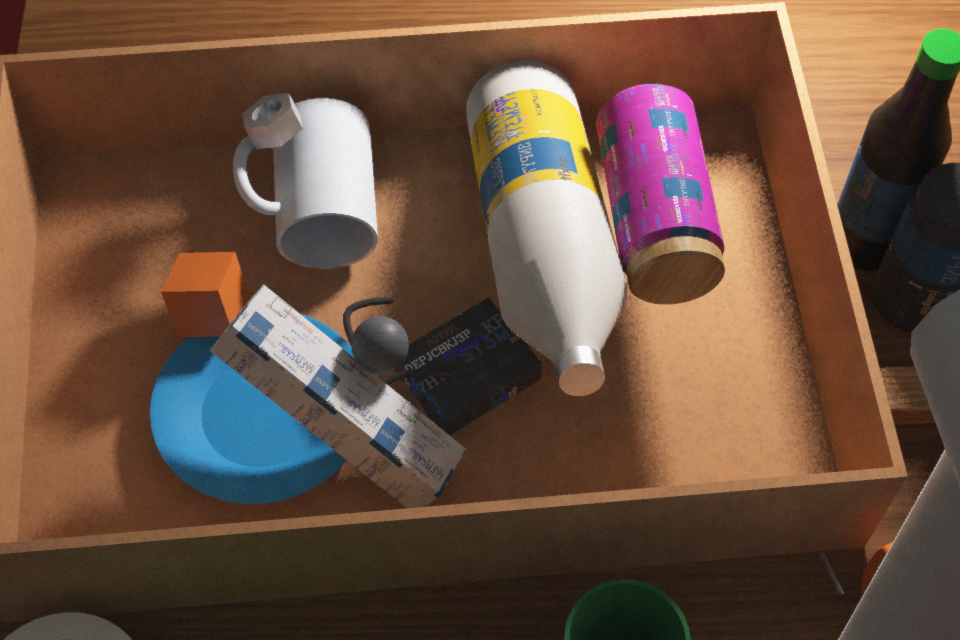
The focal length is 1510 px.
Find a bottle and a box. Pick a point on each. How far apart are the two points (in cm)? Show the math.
Bottle: pixel (899, 150), depth ~ 105.8 cm
Box: pixel (339, 400), depth ~ 102.3 cm
Difference across the image ~ 42.6 cm
Depth difference = 105.8 - 102.3 = 3.5 cm
Straight-line distance = sqrt(difference across the image**2 + depth difference**2) = sqrt(42.6**2 + 3.5**2) = 42.7 cm
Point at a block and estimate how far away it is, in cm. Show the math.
Pixel: (204, 293)
Edge pixels: (205, 252), (205, 336)
Size in the image = 336 - 252 = 84 px
Real size ~ 6.2 cm
Distance = focal length * real size / size in the image = 1510 * 6.2 / 84 = 111.5 cm
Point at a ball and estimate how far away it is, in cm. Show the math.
Pixel: (379, 345)
Edge pixels: (359, 325), (399, 364)
Size in the image = sqrt((399 - 359)**2 + (364 - 325)**2) = 56 px
Real size ~ 3.8 cm
Distance = focal length * real size / size in the image = 1510 * 3.8 / 56 = 102.5 cm
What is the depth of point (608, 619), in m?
0.992
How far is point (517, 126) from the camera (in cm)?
111.2
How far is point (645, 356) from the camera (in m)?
1.138
